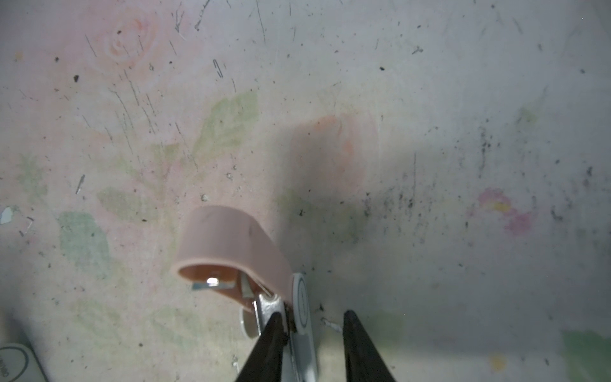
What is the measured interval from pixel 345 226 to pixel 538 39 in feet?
0.44

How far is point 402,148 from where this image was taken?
11.6 cm

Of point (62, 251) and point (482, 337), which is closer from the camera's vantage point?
point (482, 337)

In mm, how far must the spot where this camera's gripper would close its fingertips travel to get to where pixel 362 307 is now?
35

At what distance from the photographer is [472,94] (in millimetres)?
113

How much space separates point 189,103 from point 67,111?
3.50 inches

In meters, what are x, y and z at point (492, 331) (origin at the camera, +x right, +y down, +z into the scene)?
(0.090, 0.060, 0.106)

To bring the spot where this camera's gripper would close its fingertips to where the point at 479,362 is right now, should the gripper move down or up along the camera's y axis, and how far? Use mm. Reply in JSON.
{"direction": "down", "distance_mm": 25}

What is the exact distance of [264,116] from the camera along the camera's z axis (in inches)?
4.99

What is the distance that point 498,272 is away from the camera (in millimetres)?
107

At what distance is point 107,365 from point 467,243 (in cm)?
21.9

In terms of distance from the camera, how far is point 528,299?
0.343 feet

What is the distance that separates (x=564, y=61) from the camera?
108 mm

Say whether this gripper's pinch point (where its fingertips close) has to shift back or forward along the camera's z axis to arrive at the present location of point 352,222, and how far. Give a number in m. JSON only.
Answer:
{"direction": "forward", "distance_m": 0.023}

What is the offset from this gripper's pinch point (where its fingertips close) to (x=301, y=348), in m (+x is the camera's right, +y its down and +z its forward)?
(-0.003, 0.016, 0.008)

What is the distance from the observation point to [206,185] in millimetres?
129

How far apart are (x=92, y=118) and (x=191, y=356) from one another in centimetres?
15.6

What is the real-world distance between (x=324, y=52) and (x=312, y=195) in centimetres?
7.8

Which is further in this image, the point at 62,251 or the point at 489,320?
the point at 62,251

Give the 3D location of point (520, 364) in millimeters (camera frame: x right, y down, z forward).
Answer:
(101, 74, 103)

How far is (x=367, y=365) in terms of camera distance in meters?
0.07

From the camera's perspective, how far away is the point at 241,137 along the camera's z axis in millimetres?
128

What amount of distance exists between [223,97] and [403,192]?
117mm

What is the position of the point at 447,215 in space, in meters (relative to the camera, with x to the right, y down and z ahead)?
(0.071, 0.007, 0.111)

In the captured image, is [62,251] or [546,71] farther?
[62,251]
